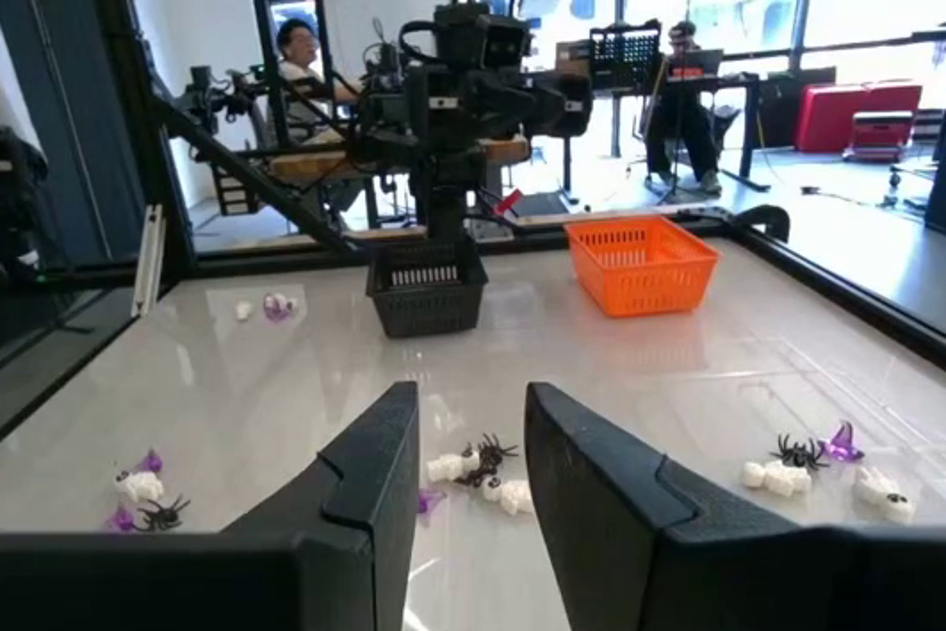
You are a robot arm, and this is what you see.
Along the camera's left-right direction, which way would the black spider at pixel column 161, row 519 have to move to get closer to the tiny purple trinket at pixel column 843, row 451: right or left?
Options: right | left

right

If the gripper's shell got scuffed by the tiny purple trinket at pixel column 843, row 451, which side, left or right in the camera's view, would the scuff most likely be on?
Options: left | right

right

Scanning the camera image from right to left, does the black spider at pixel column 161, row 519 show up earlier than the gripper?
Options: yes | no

no

